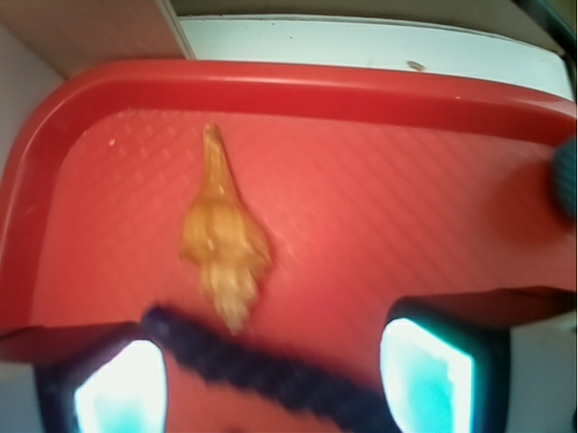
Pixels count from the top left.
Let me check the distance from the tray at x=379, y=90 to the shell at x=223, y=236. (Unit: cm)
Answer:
~8.4 cm.
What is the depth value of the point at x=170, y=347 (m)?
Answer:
~0.112 m.
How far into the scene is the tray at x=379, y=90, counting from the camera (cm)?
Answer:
~11.6 cm.
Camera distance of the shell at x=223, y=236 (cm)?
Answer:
~10.9 cm.
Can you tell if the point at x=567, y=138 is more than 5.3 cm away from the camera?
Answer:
Yes.
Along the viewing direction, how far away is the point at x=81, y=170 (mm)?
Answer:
~134 mm.
